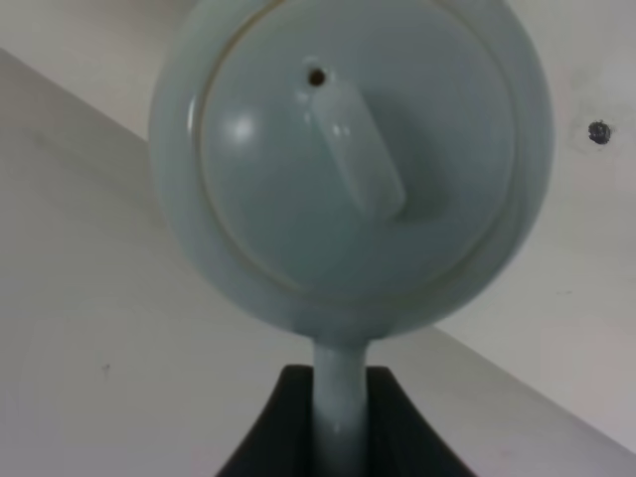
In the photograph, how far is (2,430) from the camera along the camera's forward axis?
36.9 centimetres

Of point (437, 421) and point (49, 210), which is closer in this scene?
point (49, 210)

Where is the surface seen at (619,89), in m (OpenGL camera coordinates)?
(0.105, 0.054, -0.216)

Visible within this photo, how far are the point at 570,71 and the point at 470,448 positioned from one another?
0.292m

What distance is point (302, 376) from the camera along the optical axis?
0.114m

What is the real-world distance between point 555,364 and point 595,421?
3.39 inches

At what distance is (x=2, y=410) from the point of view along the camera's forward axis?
369mm

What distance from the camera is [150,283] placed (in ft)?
1.290

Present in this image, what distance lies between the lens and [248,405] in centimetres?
40.7

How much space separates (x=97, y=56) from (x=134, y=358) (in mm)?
187

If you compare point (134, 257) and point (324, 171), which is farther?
point (134, 257)

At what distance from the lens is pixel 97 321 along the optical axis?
14.96 inches

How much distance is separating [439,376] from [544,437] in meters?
0.092

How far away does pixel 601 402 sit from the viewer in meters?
0.436

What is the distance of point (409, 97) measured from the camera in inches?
3.70

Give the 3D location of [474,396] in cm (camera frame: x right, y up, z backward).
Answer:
(10.6, -10.7, -42.7)

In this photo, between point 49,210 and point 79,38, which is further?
point 49,210

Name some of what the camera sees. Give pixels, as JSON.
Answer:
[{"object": "blue porcelain teapot", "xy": [348, 160]}]
